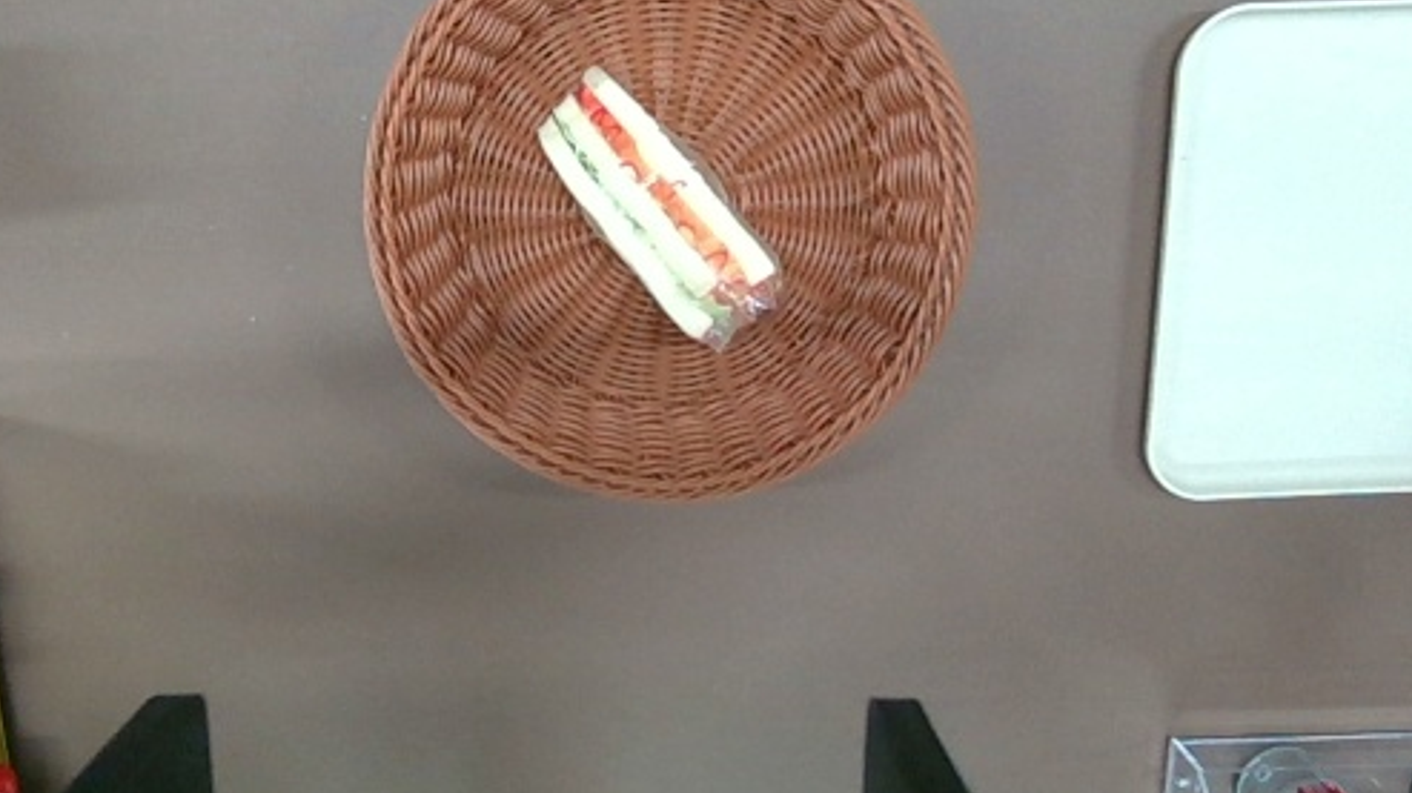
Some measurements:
Query: Which way should the camera pan to push the reddish-brown wicker basket at (482, 230) further from the centre of the view, left or right? Return JSON.
Result: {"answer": "right"}
Query: If the arm's fingers were set just wide enough for the reddish-brown wicker basket at (482, 230), would they be too wide for the sandwich? Return JSON.
Result: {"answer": "yes"}
Query: Would the sandwich overhang the gripper less than the reddish-brown wicker basket at (482, 230) does? Return JSON.
Result: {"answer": "yes"}
